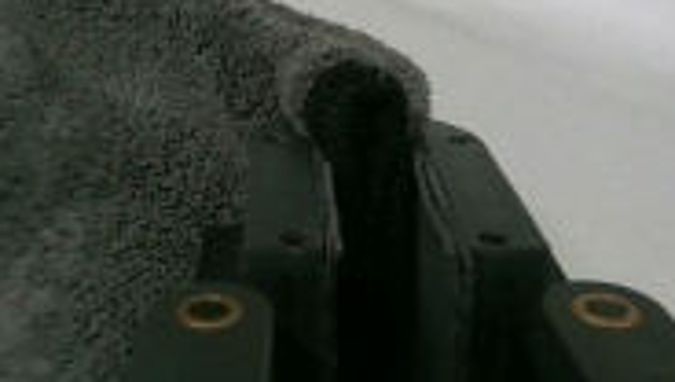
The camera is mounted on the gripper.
Seen from the camera, point (295,67) lies at a depth of 0.098 metres.
From where the picture was taken, point (544,53) is about 0.140 metres away.
Point (111,115) appears at a camera distance of 0.134 metres.
The distance between the camera and point (511,20) comes out to 0.144 metres.
Point (324,189) has a depth from the camera of 0.087 metres.
